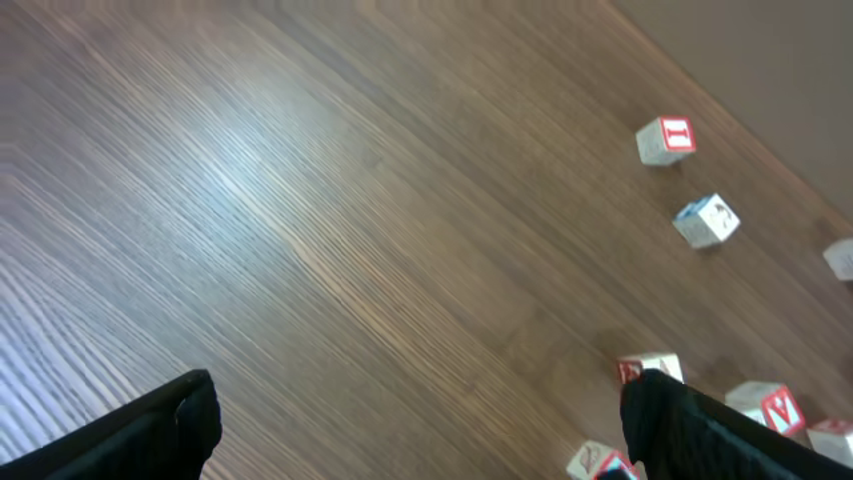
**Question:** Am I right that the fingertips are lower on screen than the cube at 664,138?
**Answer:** yes

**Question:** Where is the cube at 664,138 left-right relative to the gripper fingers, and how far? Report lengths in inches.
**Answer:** 7.7 inches to the right

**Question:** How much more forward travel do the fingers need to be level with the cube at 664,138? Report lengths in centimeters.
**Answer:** 28.7 centimeters

